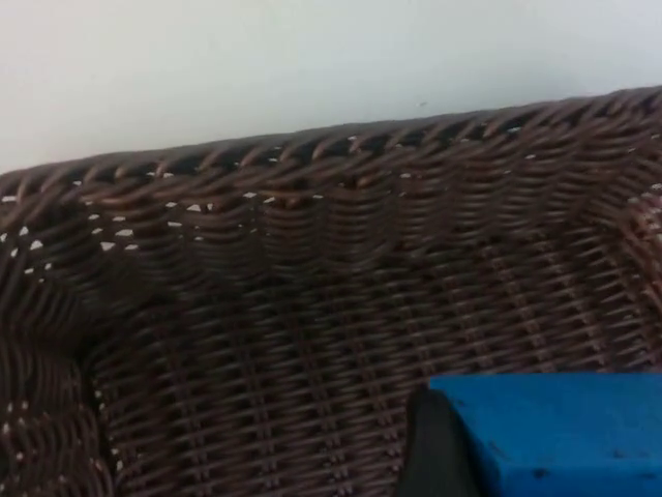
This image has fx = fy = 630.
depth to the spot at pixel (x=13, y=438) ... 17.2 cm
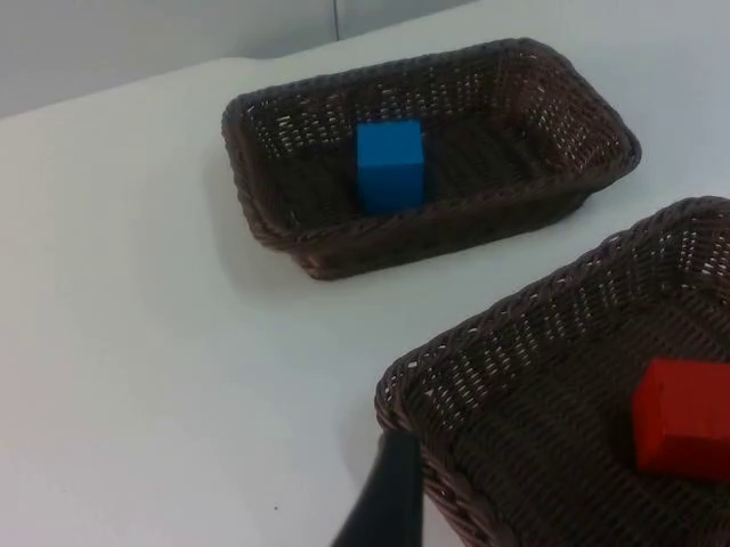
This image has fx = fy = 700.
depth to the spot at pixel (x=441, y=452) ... 10.6 cm
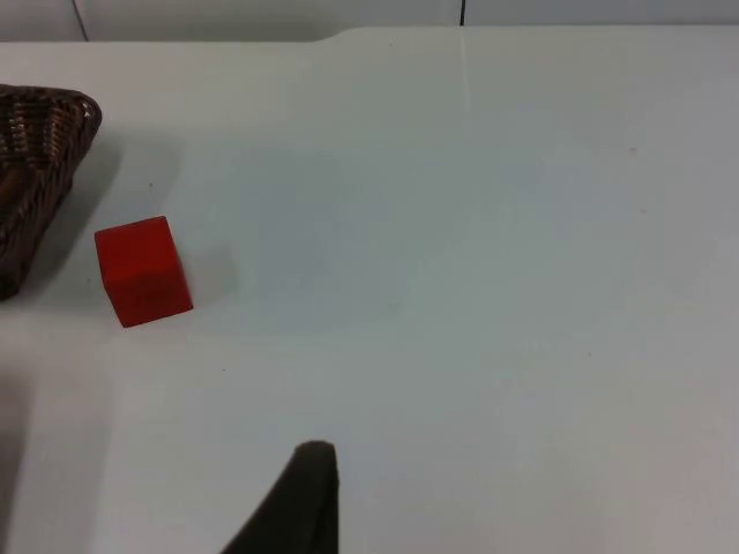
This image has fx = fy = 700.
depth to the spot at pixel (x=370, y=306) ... 49.5 cm
